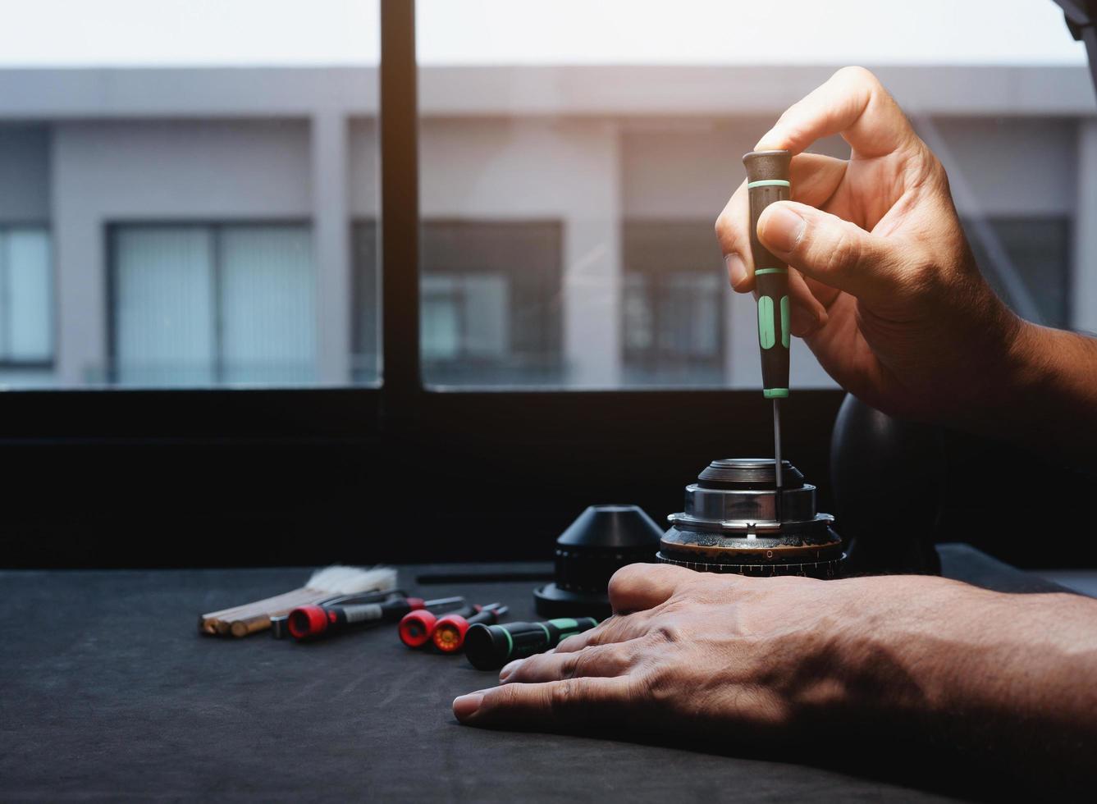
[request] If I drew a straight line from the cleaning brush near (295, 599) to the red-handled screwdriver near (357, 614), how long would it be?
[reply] About 7.7 centimeters.
